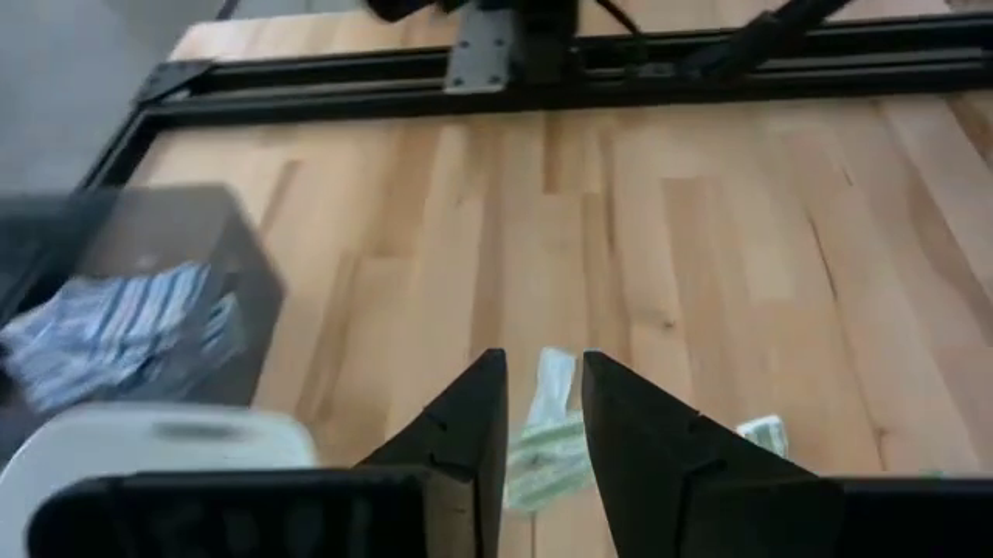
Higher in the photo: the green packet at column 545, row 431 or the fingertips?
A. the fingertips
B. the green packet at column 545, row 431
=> A.
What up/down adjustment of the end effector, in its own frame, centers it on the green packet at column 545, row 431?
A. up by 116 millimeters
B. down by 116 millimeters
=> B.
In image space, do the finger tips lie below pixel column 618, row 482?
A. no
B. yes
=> A.
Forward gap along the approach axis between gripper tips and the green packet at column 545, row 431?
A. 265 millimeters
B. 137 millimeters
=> B.
